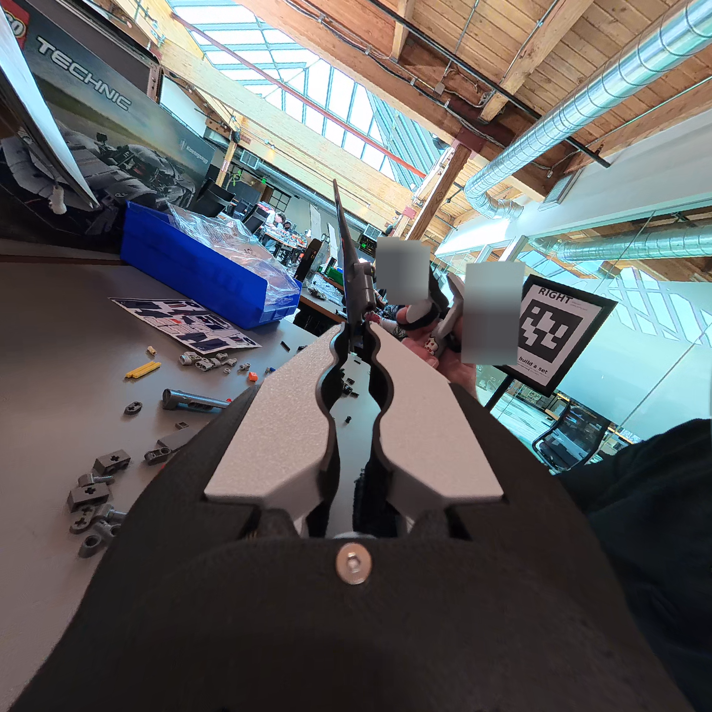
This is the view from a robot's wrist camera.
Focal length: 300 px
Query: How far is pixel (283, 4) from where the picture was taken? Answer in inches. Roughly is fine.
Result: About 133 in.
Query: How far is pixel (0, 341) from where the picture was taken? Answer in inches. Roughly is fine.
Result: About 10 in.
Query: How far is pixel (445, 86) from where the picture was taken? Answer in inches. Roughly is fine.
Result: About 140 in.
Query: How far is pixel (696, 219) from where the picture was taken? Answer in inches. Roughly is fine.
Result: About 107 in.
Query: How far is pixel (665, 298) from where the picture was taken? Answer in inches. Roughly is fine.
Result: About 74 in.
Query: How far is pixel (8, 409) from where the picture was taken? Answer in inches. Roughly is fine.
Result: About 8 in.
